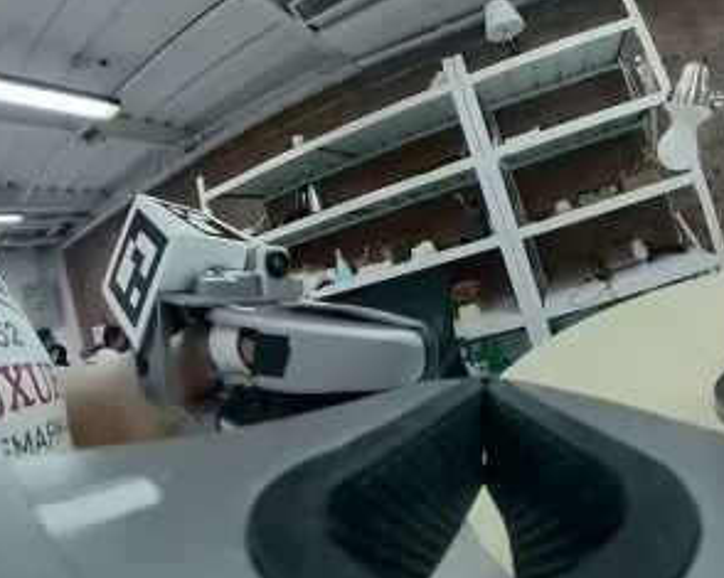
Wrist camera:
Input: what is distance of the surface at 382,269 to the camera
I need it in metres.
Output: 2.09 m
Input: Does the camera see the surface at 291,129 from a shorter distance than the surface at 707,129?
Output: No
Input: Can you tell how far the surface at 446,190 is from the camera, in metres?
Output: 2.26 m
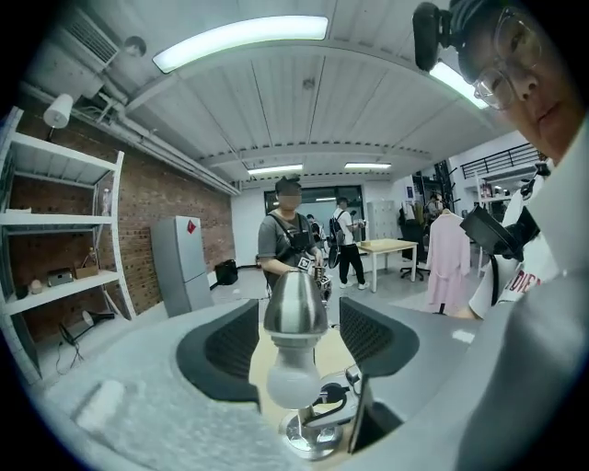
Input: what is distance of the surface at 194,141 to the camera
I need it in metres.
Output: 1.77 m
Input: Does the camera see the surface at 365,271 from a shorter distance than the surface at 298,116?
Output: No
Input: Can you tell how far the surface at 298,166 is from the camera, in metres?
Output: 2.67 m
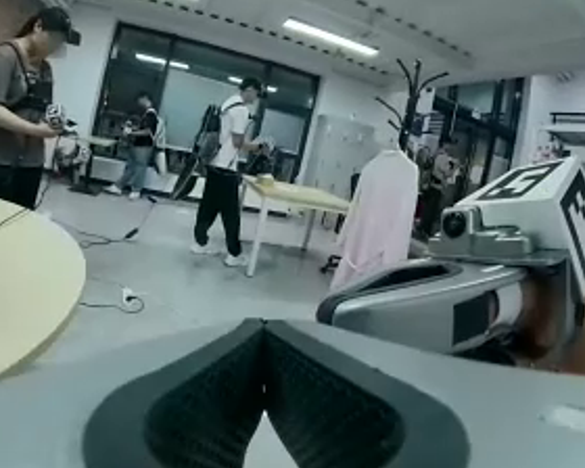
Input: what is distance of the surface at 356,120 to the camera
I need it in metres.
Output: 5.00 m
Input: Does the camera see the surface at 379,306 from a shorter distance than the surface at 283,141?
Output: Yes
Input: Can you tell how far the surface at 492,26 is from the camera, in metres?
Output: 2.45 m
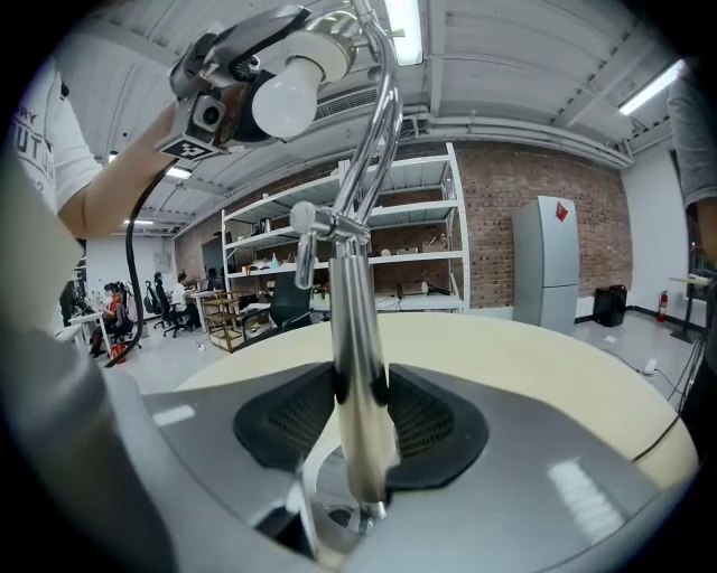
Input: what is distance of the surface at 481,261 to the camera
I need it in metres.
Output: 1.71 m
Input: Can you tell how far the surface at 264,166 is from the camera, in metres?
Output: 2.24 m
